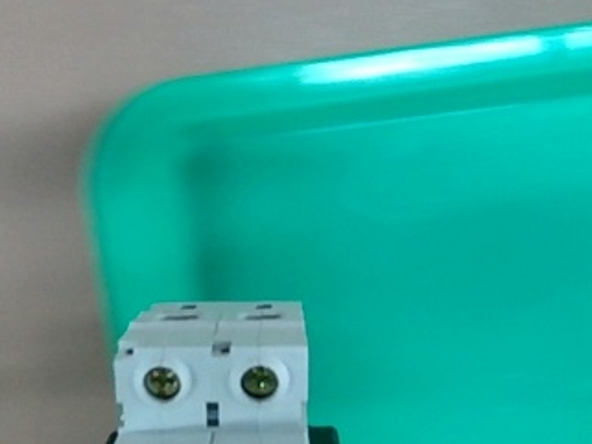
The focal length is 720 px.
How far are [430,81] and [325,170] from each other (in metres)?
0.049

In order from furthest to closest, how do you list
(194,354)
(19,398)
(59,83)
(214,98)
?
1. (19,398)
2. (59,83)
3. (214,98)
4. (194,354)

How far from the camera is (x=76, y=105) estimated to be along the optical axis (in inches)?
9.95

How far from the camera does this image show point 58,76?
0.251 metres

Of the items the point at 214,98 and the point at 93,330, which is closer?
the point at 214,98

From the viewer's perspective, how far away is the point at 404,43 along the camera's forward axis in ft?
0.816

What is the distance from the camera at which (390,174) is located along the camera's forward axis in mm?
257

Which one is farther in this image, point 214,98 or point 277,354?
point 214,98

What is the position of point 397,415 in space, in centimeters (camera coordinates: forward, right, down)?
(27.6, 3.9, 7.4)

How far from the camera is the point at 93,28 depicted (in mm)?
247

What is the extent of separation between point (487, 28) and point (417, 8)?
2.5 centimetres

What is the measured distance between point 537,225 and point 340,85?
91mm

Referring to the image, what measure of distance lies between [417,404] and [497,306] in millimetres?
48

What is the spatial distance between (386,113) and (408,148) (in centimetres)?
1.6

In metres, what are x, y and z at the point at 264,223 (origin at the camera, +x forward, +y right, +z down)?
(0.261, -0.012, 0.001)

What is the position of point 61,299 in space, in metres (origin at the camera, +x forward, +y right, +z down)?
(0.268, -0.089, 0.029)

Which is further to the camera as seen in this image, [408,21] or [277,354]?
[408,21]

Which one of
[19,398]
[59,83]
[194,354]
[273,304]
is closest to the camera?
[194,354]

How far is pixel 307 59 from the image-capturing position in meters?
0.249

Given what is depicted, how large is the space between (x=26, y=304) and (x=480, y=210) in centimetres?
17.3

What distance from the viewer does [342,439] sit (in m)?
0.279

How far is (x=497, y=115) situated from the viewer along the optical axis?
253 millimetres

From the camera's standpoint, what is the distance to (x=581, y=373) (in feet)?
0.894
